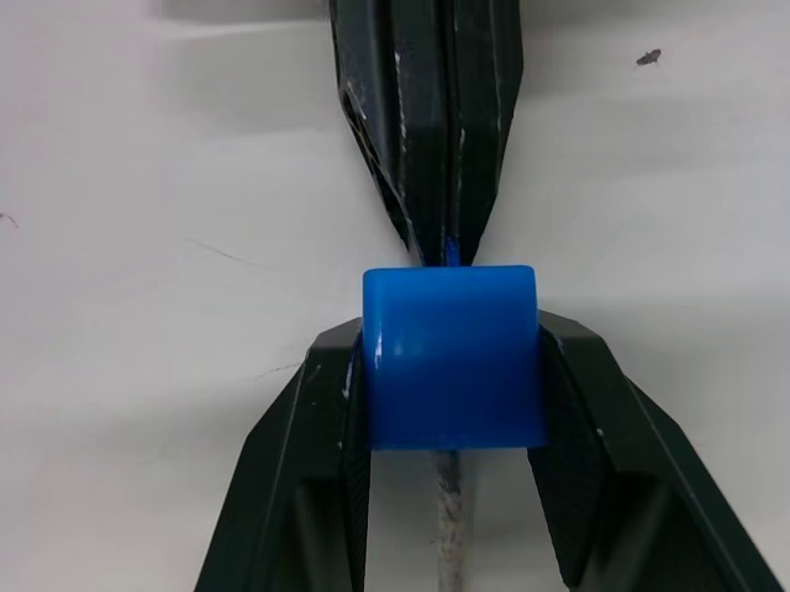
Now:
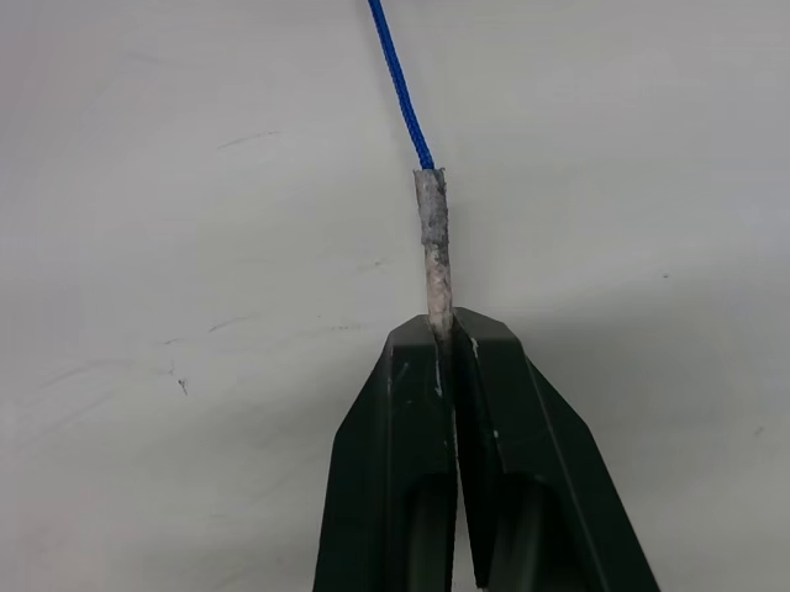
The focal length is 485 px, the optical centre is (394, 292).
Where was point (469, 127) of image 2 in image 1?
hidden
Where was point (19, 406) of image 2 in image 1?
out of view
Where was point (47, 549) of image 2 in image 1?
out of view
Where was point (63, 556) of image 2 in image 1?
out of view
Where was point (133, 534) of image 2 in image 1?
out of view
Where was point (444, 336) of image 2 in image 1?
on the gripper
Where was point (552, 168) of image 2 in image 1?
hidden
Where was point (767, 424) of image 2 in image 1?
out of view
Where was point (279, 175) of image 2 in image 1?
hidden
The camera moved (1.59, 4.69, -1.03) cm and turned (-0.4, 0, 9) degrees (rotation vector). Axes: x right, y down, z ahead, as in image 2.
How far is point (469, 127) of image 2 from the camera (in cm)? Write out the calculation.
Match in image 1: hidden, so can't triangulate
Estimated depth ≈ 10.8 cm
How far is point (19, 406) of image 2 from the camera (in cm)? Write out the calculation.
Match in image 1: out of view, so can't triangulate
Estimated depth ≈ 9.8 cm
